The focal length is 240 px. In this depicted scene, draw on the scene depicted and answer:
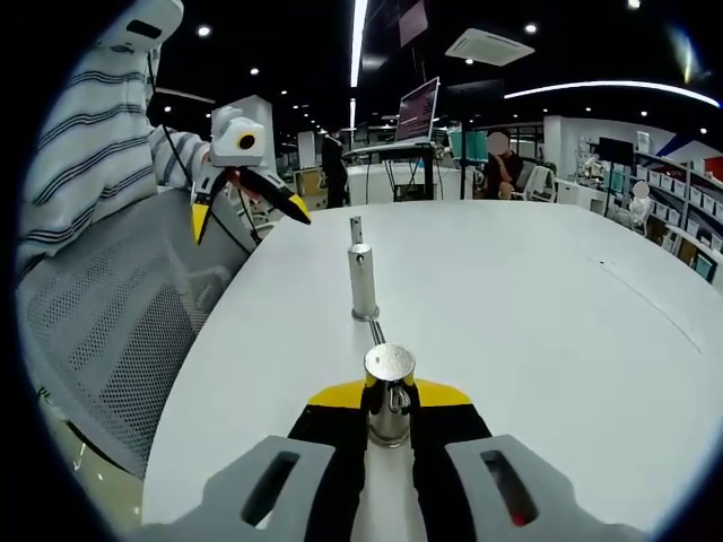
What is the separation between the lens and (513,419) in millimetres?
109

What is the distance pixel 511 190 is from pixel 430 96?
1.613 meters

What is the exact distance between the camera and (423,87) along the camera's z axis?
0.635 meters

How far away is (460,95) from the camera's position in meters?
1.430

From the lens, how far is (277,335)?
0.193 metres

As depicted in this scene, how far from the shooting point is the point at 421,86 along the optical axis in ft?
2.105

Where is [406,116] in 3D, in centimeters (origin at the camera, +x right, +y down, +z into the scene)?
(11.4, -62.7, 78.3)

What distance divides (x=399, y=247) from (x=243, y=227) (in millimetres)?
294

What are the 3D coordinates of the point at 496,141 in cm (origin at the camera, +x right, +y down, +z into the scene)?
(104.1, -117.9, 165.7)

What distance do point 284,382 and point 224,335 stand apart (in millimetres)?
93

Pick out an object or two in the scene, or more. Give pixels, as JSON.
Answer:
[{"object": "mesh chair", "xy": [103, 340]}]

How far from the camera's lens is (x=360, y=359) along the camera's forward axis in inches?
6.64

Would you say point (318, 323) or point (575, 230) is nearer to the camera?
point (318, 323)

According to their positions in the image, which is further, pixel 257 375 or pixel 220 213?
pixel 220 213

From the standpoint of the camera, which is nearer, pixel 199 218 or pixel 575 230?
pixel 199 218

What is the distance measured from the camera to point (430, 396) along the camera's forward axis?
92 mm

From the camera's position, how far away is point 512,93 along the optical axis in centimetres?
324.3

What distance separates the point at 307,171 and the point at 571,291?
509.0 centimetres
